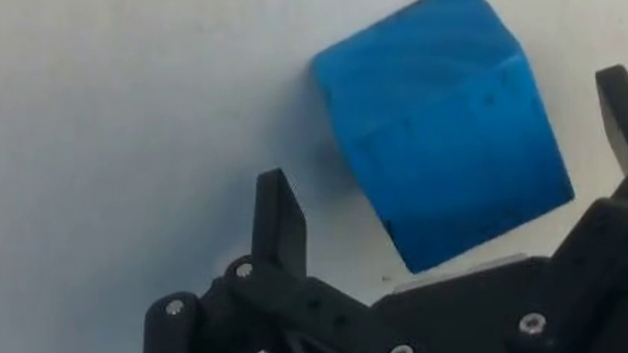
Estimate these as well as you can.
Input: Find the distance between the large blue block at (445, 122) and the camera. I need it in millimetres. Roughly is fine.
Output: 226 millimeters
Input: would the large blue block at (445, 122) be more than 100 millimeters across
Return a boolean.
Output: false
